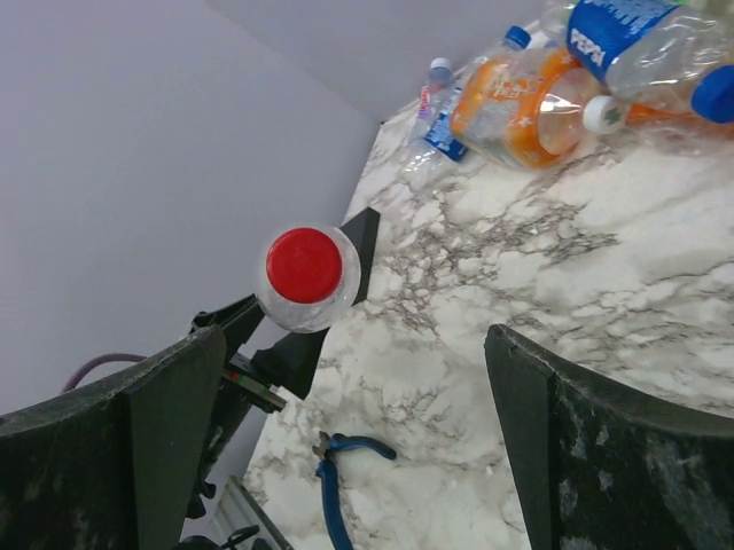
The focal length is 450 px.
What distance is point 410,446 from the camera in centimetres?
44.9

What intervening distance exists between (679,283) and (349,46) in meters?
0.673

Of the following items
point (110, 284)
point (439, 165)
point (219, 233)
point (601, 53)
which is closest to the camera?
point (601, 53)

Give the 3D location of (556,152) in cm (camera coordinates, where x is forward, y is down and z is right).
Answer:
(42.3, -11.9, 17.6)

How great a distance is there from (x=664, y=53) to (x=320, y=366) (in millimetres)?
548

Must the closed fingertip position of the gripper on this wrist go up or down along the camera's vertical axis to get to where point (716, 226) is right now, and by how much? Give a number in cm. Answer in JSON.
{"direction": "up", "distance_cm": 5.4}

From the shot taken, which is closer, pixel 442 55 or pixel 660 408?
pixel 660 408

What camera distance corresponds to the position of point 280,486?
625 millimetres

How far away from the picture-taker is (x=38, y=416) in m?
0.079

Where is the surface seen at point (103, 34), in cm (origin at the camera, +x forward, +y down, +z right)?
(70.4, -38.6, -42.3)

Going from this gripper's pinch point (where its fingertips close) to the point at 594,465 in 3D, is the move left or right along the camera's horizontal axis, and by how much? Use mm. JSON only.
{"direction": "right", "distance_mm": 45}

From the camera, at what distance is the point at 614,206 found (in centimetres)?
37.0

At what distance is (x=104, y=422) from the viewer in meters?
0.083

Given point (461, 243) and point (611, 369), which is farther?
point (461, 243)

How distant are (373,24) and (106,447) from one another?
2.518ft

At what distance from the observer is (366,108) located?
921mm

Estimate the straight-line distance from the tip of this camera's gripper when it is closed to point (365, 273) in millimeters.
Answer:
518

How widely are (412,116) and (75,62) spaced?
21.32 inches

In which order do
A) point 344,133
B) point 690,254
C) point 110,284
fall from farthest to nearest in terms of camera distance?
point 344,133
point 110,284
point 690,254

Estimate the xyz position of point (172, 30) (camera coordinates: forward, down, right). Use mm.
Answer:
(756, -422, -337)

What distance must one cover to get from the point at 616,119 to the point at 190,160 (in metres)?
0.649

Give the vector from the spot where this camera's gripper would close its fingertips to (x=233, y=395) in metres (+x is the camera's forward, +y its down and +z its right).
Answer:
(0.197, 0.071, -0.100)

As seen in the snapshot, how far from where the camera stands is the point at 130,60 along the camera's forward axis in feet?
2.366

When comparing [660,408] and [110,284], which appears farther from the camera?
[110,284]

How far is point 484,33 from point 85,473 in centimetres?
73.1

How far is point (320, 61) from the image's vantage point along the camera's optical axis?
2.744ft

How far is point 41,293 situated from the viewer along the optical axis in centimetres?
64.7
